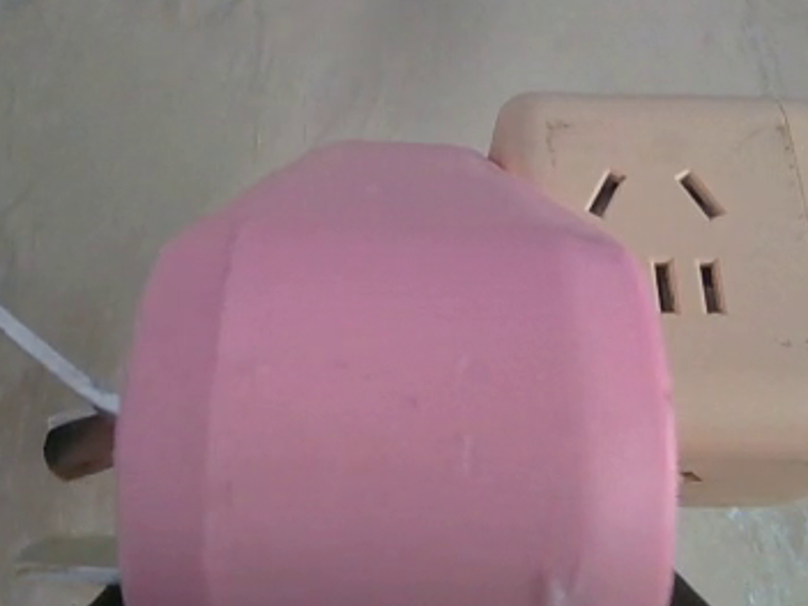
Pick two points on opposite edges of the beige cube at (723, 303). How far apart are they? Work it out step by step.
Physical size ≈ 6.4 cm
Edges: (668, 99), (777, 502)
Apparent size = √((777 − 668)² + (502 − 99)²) = 417 px
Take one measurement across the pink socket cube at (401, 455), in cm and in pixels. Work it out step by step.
Physical size ≈ 3.7 cm
Edges: (118, 455), (673, 455)
Apparent size = 673 − 118 = 555 px
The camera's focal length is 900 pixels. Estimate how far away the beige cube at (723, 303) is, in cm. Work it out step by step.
Distance = focal length × physical size / apparent size = 900 × 6.4 / 417 = 13.8 cm
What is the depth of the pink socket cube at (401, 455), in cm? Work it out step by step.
Distance = focal length × physical size / apparent size = 900 × 3.7 / 555 = 6.0 cm
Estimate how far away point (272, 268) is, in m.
0.064
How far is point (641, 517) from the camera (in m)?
0.060
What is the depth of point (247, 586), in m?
0.059
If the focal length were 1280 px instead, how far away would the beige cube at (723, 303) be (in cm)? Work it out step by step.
Distance = focal length × physical size / apparent size = 1280 × 6.4 / 417 = 19.6 cm
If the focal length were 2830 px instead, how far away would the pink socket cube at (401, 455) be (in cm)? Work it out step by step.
Distance = focal length × physical size / apparent size = 2830 × 3.7 / 555 = 18.9 cm
